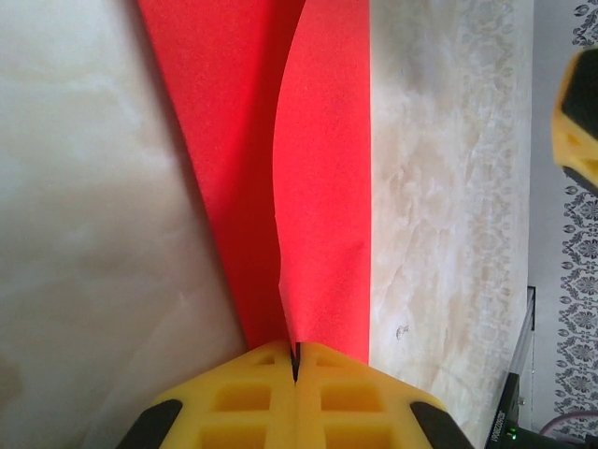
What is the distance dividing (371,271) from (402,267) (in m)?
0.030

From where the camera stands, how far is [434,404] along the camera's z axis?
0.208ft

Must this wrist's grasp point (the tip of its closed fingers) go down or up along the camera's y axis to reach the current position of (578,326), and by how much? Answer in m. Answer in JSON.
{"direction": "down", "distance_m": 0.124}

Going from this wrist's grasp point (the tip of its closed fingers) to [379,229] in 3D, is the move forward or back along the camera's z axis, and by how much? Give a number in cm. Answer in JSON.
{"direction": "forward", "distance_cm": 5.1}

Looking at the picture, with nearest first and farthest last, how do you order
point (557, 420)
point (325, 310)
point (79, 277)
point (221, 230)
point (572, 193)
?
1. point (79, 277)
2. point (221, 230)
3. point (325, 310)
4. point (572, 193)
5. point (557, 420)

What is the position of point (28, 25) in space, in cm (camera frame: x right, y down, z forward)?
(-3.9, -2.9, 5.3)

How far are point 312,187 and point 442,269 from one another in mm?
139

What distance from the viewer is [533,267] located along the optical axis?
1.936 feet

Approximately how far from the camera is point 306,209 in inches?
4.04

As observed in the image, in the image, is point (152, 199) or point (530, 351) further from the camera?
point (530, 351)

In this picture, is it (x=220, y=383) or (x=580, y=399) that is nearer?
(x=220, y=383)

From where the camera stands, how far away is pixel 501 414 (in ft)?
1.267

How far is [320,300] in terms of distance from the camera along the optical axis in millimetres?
109

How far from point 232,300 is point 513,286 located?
439 millimetres

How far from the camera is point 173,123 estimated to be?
0.237ft

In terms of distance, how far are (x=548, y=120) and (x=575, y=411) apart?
488 mm

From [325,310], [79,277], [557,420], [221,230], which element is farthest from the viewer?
[557,420]

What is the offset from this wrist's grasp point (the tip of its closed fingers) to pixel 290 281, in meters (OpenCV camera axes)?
(-0.002, -0.020, 0.004)

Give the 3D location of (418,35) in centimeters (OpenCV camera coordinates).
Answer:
(5.7, -8.7, 16.5)

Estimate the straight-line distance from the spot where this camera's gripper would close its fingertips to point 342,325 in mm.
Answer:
29

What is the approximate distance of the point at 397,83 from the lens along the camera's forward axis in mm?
151

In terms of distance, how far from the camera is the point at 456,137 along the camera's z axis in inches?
8.62

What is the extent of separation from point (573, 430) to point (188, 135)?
81.8 centimetres

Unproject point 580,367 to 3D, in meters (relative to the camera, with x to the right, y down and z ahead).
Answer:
(0.470, 0.228, 0.594)

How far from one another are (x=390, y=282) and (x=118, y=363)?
11.6 cm

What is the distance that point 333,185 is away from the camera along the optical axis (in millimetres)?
112

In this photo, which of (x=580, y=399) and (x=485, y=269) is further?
(x=580, y=399)
